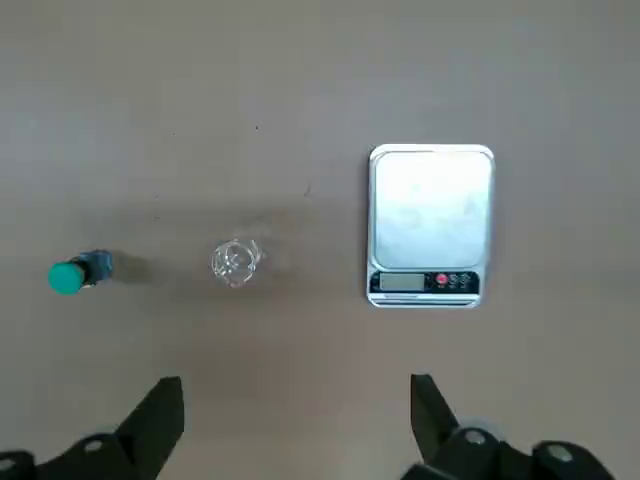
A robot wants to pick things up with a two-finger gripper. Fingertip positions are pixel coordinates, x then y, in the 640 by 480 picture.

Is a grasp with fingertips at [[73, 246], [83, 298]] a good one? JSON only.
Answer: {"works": true}

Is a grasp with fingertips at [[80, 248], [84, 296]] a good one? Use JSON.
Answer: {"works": true}

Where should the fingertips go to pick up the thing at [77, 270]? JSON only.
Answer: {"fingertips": [[68, 250], [91, 294]]}

